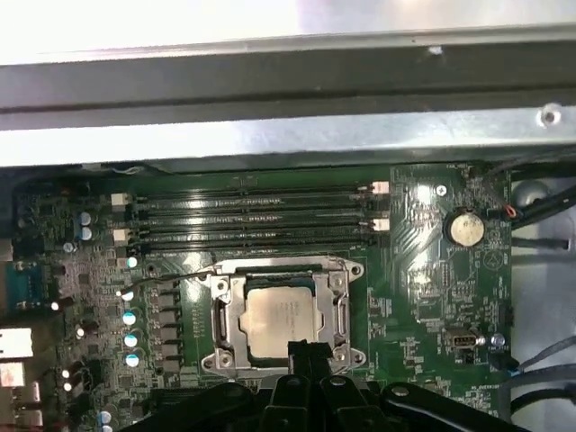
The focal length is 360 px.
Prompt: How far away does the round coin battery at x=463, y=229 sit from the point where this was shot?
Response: 0.212 m

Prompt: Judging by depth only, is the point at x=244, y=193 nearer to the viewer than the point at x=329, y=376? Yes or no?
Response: No

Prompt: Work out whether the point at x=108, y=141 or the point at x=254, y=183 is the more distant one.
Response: The point at x=254, y=183

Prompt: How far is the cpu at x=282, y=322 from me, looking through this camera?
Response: 0.215 m

